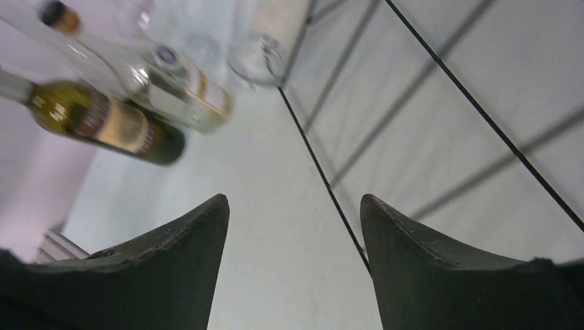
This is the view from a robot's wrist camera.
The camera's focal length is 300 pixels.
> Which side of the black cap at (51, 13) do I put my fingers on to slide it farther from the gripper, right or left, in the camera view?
Right.
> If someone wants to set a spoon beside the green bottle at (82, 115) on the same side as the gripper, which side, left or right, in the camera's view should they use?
Right.
